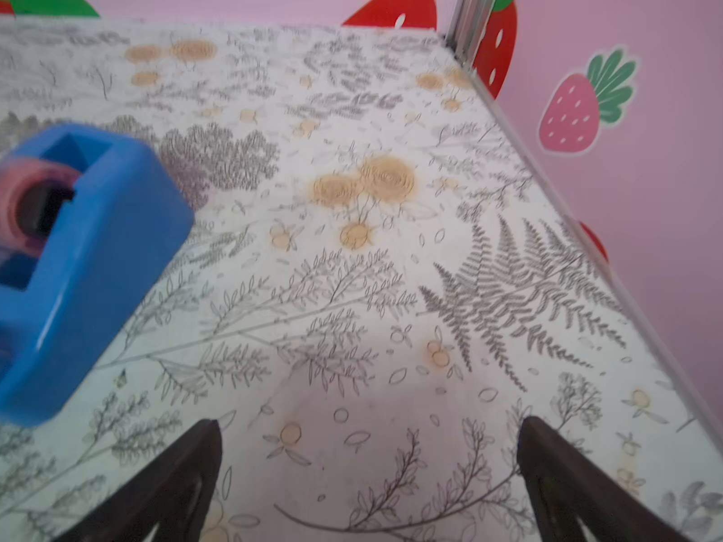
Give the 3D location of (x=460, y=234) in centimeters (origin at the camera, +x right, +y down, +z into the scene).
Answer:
(6.7, -2.3, 20.3)

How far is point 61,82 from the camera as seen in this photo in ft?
0.780

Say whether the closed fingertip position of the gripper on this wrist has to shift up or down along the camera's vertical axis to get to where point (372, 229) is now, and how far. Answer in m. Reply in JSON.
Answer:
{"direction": "up", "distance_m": 0.074}

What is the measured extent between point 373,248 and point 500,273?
8.1 centimetres

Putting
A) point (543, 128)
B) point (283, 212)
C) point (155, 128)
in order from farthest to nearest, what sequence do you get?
point (543, 128) → point (155, 128) → point (283, 212)

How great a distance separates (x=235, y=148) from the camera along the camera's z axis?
0.220 meters

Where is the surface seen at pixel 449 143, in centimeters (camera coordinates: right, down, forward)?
(7.5, -10.1, 25.4)

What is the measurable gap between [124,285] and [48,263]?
0.028 meters

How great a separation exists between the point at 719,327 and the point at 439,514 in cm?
20.2

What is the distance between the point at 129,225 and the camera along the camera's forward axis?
5.50 inches

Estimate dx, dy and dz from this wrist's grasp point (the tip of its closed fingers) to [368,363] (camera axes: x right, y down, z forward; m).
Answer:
(0.002, -0.006, 0.057)

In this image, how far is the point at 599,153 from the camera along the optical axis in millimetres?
248

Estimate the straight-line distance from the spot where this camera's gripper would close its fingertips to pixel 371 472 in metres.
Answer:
0.046

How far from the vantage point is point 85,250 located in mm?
123

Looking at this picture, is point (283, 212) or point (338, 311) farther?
point (283, 212)

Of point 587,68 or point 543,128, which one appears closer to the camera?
point 587,68

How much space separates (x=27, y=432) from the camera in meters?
0.125

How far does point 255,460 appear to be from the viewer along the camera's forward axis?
0.128m

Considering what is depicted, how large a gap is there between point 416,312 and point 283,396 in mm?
79

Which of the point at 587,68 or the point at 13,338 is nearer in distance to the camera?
the point at 13,338

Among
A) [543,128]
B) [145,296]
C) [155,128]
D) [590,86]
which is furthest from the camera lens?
[543,128]

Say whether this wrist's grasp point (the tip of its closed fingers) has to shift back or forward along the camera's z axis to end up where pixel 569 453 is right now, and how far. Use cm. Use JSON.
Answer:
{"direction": "back", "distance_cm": 2.0}

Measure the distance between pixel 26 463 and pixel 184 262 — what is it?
0.094m

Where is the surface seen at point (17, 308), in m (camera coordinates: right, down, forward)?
(-0.129, 0.013, 0.116)

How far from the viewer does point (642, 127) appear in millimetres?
219

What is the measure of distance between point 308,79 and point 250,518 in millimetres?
300

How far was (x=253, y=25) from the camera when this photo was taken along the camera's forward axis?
0.324 metres
